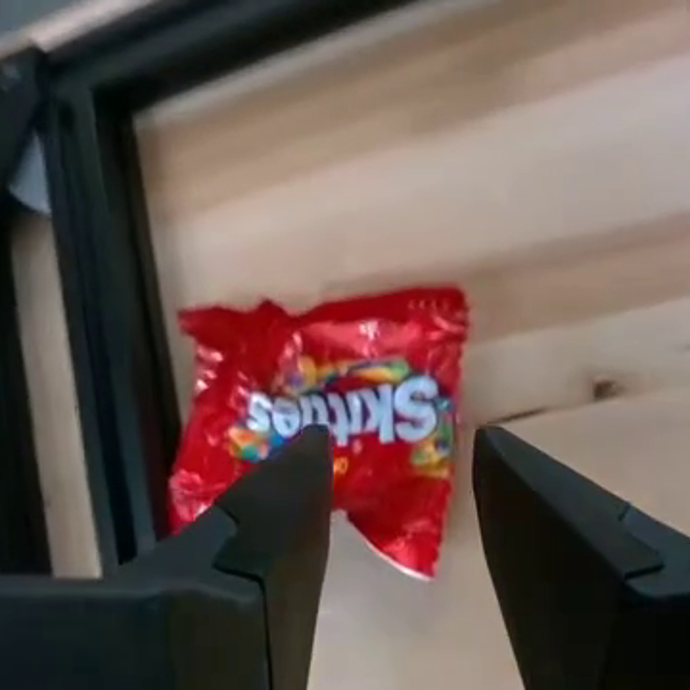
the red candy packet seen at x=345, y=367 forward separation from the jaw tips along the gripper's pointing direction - 47 millimeters.
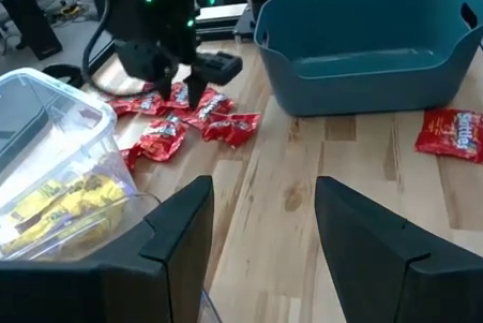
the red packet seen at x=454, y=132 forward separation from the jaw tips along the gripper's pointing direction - 292 millimeters.
